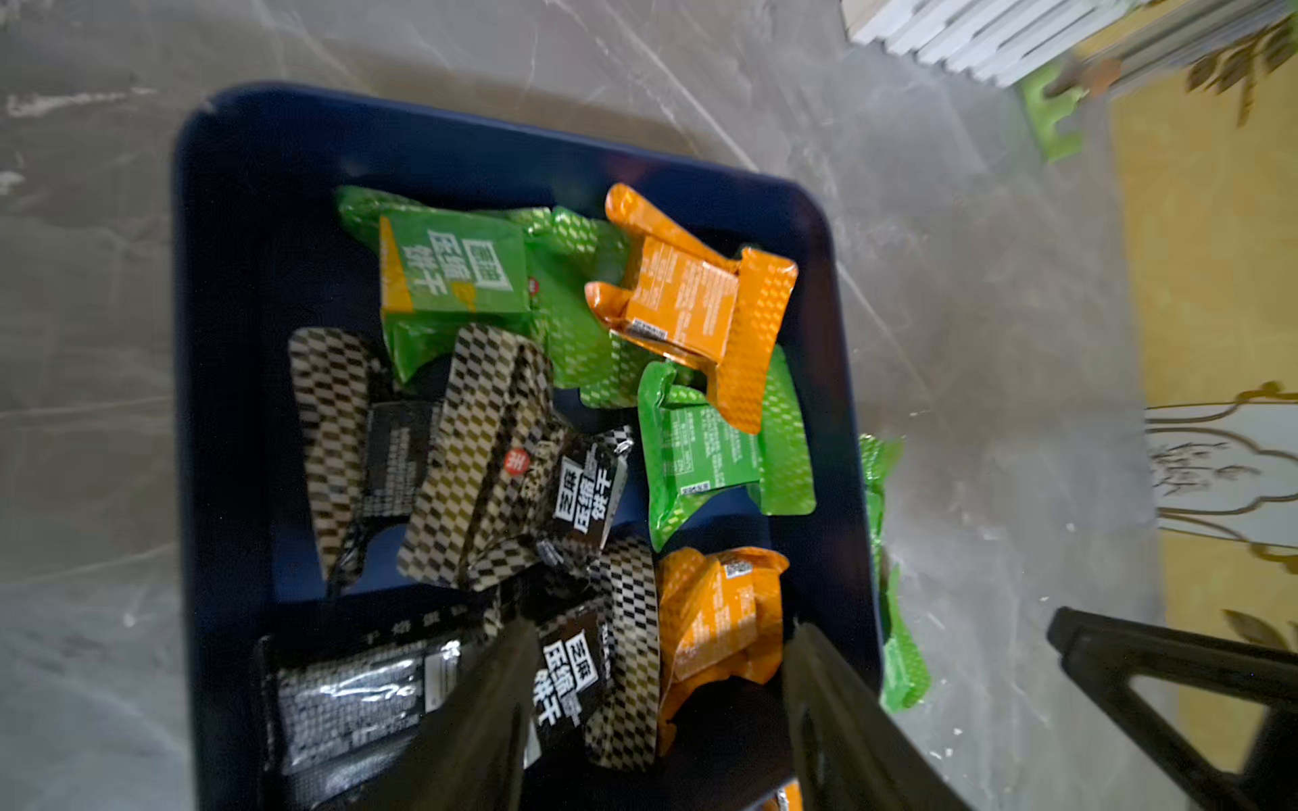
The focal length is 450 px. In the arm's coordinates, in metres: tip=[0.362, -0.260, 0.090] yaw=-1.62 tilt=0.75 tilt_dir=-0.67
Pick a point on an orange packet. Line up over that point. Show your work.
Orange packet: at (696, 305)
Where the gripper would land: (564, 580)
Error right in the image ≈ 0.044 m
Error up in the image ≈ 0.088 m
Image right, in the arm's axes = (cos(yaw), sin(yaw)) = (cos(-1.62), sin(-1.62)) = (-0.049, -0.999)
Image up, in the arm's axes = (-sin(yaw), cos(yaw)) = (0.999, -0.049)
Move = error right * image right + error up * image up = 0.044 * (-0.049, -0.999) + 0.088 * (0.999, -0.049) = (0.086, -0.048) m
Target = tip + move = (0.362, -0.260) + (0.086, -0.048) = (0.448, -0.308) m
Length of the move = sqrt(0.086^2 + (-0.048)^2) = 0.098 m
Lined up already (within 0.02 m)? 0.098 >= 0.02, so no
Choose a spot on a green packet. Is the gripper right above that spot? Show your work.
Green packet: at (700, 457)
Where the gripper would land: (564, 580)
Error right in the image ≈ 0.056 m
Error up in the image ≈ 0.037 m
Image right, in the arm's axes = (cos(yaw), sin(yaw)) = (cos(-1.62), sin(-1.62)) = (-0.049, -0.999)
Image up, in the arm's axes = (-sin(yaw), cos(yaw)) = (0.999, -0.049)
Move = error right * image right + error up * image up = 0.056 * (-0.049, -0.999) + 0.037 * (0.999, -0.049) = (0.034, -0.058) m
Target = tip + move = (0.362, -0.260) + (0.034, -0.058) = (0.396, -0.318) m
Length of the move = sqrt(0.034^2 + (-0.058)^2) = 0.067 m
Lined up (within 0.02 m)? 0.067 >= 0.02, so no
